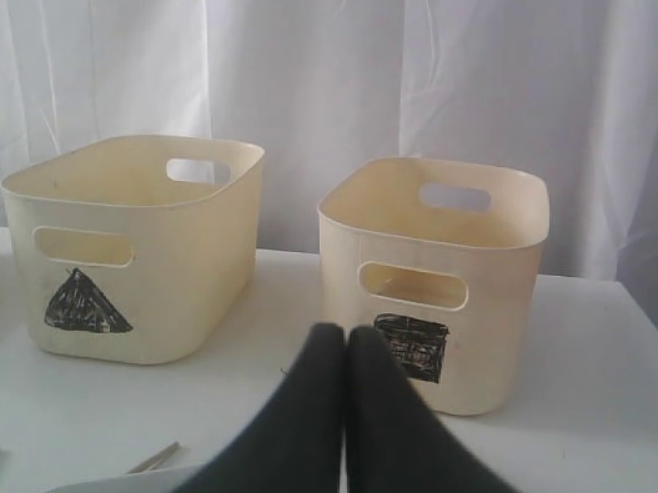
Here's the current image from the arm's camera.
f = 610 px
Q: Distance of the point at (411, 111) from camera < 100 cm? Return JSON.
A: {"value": true}
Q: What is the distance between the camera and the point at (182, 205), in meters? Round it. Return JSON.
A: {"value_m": 0.40}
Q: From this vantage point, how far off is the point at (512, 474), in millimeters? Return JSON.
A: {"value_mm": 371}
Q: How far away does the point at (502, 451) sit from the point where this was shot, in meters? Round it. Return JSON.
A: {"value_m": 0.39}
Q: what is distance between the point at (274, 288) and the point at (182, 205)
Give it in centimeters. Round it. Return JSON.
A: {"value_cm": 21}
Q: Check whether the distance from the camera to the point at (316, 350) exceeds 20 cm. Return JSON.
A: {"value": false}
